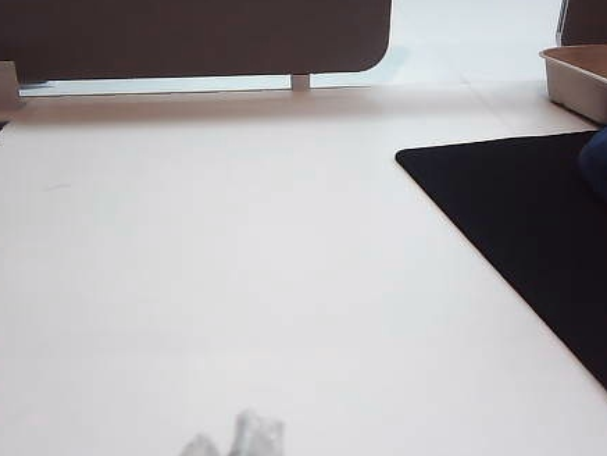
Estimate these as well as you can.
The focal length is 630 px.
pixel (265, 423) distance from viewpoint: 0.303 m
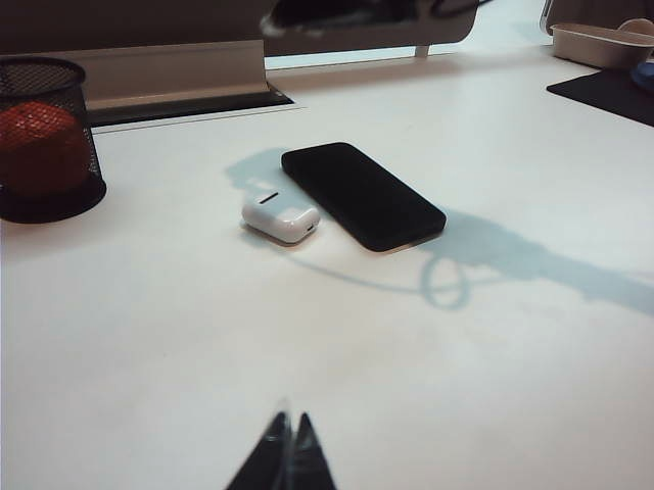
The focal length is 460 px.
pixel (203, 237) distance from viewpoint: 0.352 m
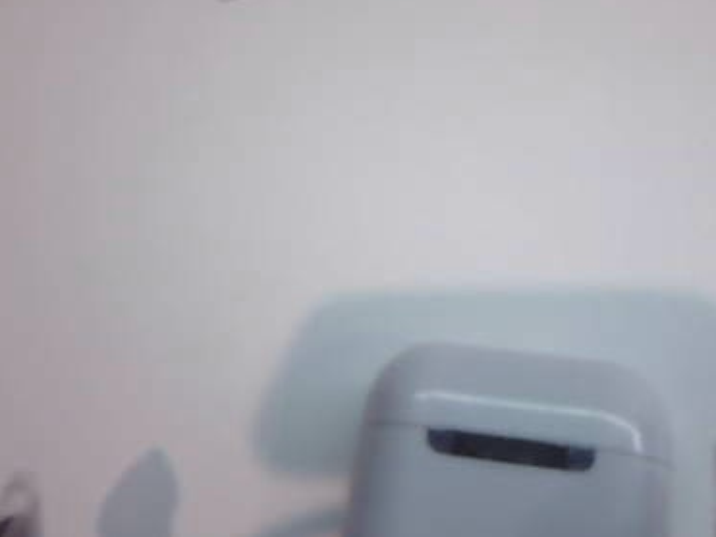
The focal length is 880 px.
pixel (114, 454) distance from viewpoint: 0.150 m
